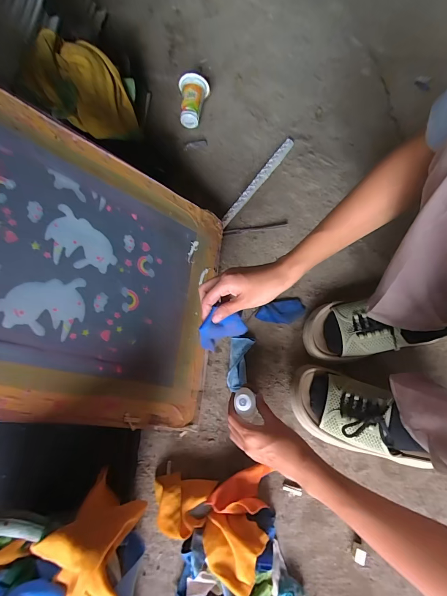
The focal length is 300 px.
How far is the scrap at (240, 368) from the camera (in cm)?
50.5
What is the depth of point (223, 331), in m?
0.388
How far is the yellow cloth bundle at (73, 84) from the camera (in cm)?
57.9
